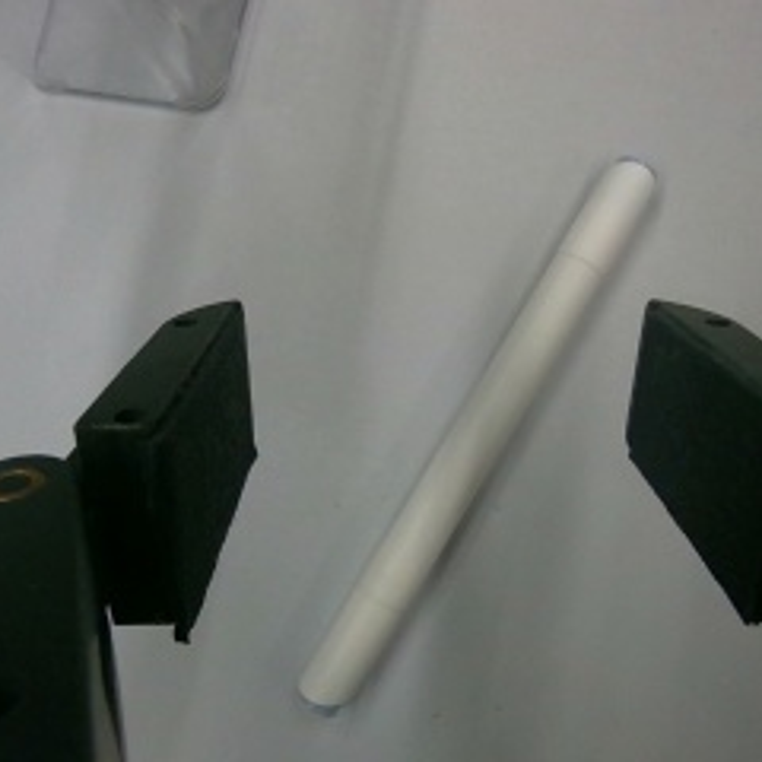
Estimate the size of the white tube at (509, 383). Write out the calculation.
Actual size ≈ 15.1 cm
Edges: (315, 707), (640, 165)
Apparent size = √((640 - 315)² + (707 - 165)²) = 632 px
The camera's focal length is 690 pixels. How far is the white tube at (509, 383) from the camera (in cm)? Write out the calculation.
Depth = focal length × actual size / apparent size = 690 × 15.1 / 632 = 16.5 cm
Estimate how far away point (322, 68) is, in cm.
18.6
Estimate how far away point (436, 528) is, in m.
0.166
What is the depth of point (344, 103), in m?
0.185
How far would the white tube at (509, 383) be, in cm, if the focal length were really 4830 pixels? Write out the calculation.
Depth = focal length × actual size / apparent size = 4830 × 15.1 / 632 = 115.4 cm
